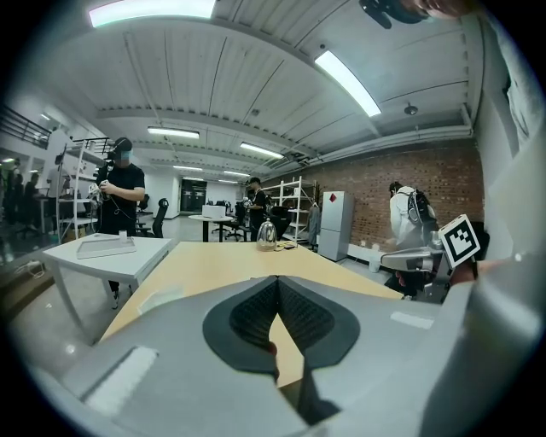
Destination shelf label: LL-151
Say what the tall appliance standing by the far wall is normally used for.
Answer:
Keeping food cold
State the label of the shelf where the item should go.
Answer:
LL-151
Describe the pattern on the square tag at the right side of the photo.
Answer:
It has a blocky black-and-white marker pattern with a white border.
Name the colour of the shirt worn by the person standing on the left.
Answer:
Black
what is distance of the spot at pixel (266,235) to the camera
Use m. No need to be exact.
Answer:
Around 0.9 meters.
